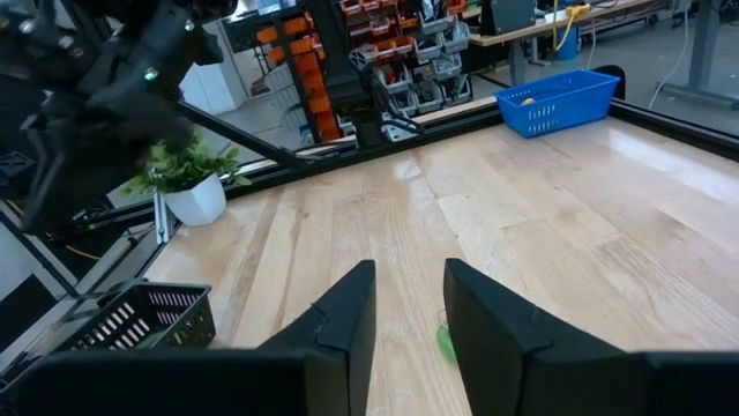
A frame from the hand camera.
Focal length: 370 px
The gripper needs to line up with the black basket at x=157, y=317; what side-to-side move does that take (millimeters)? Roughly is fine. left: 235 millimeters
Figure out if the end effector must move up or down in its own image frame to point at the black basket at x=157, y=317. down
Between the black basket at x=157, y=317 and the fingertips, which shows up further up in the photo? the fingertips
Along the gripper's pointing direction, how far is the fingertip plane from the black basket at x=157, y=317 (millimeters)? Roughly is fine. 229 millimeters
